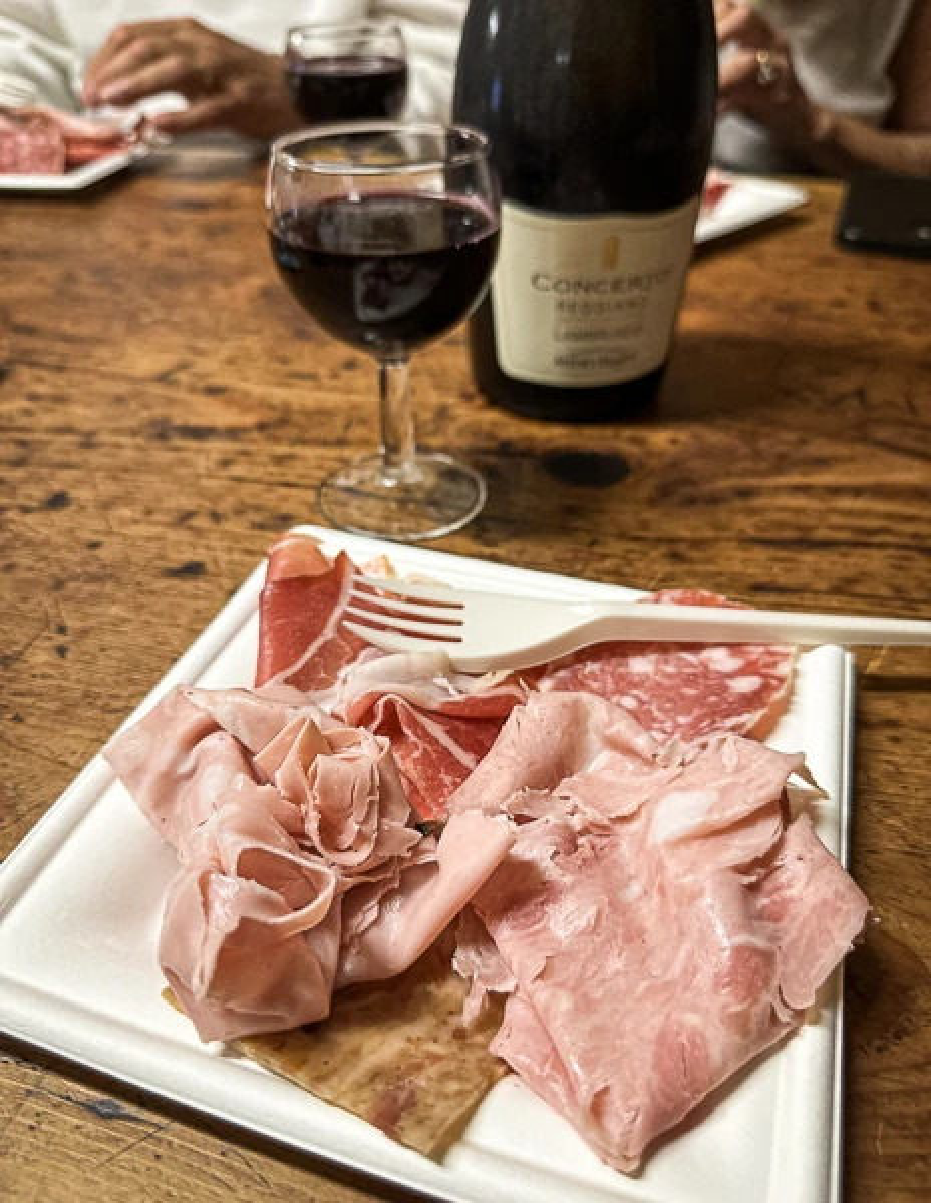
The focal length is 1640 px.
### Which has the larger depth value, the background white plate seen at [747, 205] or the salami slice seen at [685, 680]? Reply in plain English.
The background white plate is further.

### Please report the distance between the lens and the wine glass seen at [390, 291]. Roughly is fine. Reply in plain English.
50 centimetres.

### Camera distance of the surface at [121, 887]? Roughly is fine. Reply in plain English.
Its depth is about 39 centimetres.

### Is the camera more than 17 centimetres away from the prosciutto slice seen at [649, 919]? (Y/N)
Y

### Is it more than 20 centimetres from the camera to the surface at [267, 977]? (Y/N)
Y

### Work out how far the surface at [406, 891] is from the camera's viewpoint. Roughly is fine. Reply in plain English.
That's 38 centimetres.

